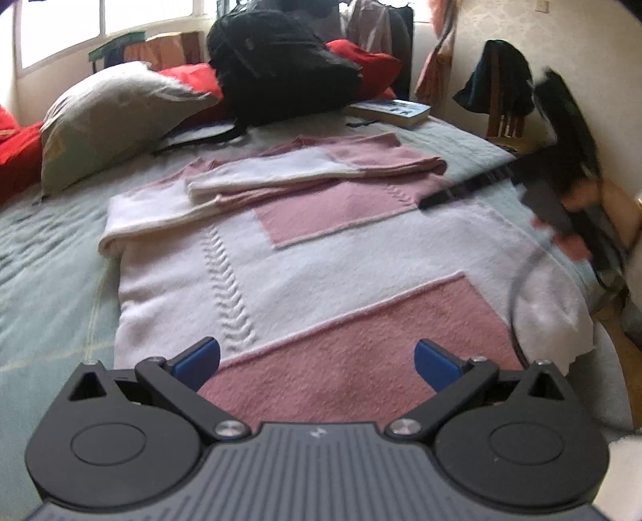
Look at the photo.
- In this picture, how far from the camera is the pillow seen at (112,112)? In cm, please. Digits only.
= 47.7
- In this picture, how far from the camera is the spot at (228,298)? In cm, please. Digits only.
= 22.7
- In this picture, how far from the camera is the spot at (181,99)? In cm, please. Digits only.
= 54.4
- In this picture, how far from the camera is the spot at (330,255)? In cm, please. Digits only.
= 26.8
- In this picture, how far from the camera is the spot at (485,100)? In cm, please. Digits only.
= 106.0
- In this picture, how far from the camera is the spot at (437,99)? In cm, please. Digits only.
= 183.5
